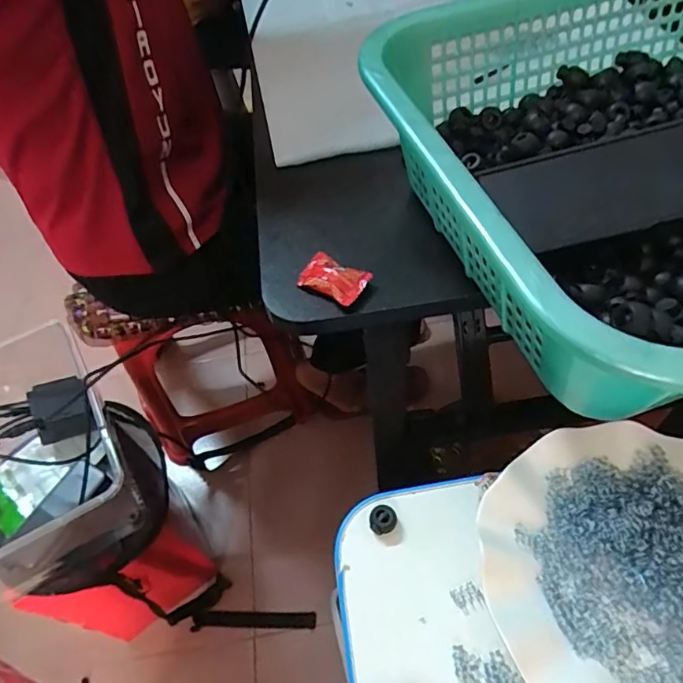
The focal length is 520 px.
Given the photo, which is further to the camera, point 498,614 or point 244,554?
point 244,554

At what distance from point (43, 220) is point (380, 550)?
23.09 inches

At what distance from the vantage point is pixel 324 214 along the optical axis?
1.304 feet

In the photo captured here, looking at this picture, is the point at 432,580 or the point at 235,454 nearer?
the point at 432,580

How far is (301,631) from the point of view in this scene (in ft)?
2.955

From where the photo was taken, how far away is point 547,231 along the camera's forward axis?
0.293m

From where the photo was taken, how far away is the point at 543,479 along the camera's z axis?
0.338m

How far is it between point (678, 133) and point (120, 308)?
68.9 centimetres

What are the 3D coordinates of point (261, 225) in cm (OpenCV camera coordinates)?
(-5.9, -8.6, 38.3)

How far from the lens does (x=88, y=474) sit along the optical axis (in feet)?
2.216

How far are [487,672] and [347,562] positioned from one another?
9.9cm

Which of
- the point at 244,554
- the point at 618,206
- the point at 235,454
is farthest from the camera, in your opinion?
the point at 235,454

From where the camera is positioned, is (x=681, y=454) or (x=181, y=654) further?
(x=181, y=654)

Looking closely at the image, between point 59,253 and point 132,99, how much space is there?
0.256m

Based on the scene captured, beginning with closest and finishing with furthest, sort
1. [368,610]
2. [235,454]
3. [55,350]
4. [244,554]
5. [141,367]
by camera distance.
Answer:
[368,610], [55,350], [141,367], [244,554], [235,454]

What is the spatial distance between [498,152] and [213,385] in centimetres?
98.8

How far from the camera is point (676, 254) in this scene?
29.4 centimetres

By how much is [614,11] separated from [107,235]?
557 millimetres

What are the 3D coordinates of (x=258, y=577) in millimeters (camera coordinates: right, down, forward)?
(-153, 436, 963)

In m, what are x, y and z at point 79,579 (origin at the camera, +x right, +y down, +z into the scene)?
(-0.336, 0.304, 0.665)

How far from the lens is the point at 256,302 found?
79.4 centimetres

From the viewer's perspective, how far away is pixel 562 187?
12.30 inches

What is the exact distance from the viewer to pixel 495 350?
0.504 m
